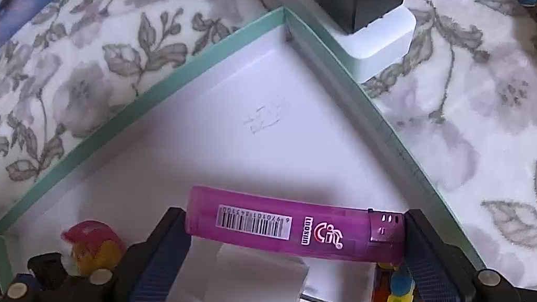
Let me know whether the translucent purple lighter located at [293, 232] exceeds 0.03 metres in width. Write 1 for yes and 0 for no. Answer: 0
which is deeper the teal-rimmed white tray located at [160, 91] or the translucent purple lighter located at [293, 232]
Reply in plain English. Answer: Between the teal-rimmed white tray located at [160, 91] and the translucent purple lighter located at [293, 232], the more distant from the lens is the teal-rimmed white tray.
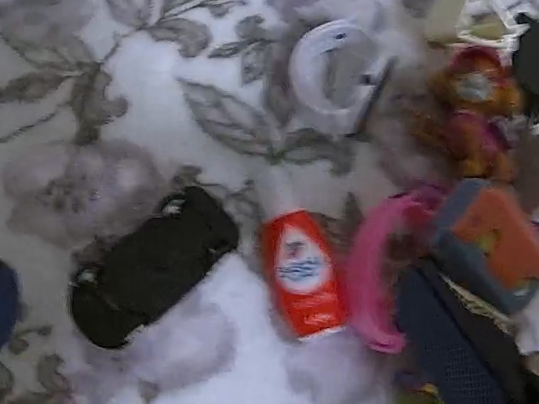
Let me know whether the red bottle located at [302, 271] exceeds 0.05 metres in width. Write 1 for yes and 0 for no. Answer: 0
